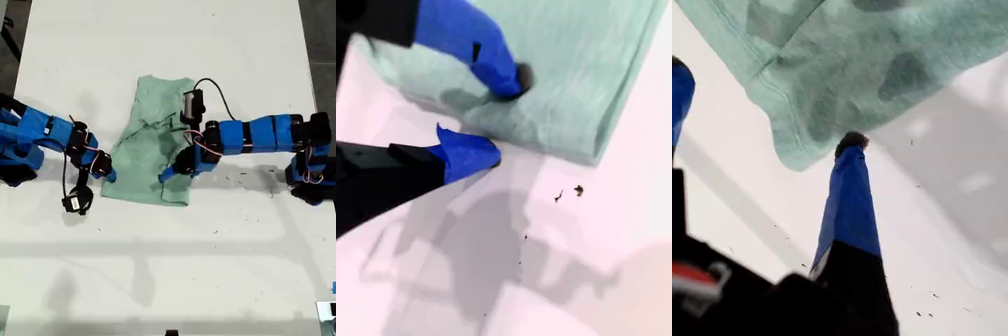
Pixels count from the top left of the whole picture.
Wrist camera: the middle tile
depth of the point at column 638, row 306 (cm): 6.2
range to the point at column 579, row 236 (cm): 7.4
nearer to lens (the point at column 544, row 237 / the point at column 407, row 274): point at column 544, row 237
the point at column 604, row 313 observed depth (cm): 6.5
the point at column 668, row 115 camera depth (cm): 6.6
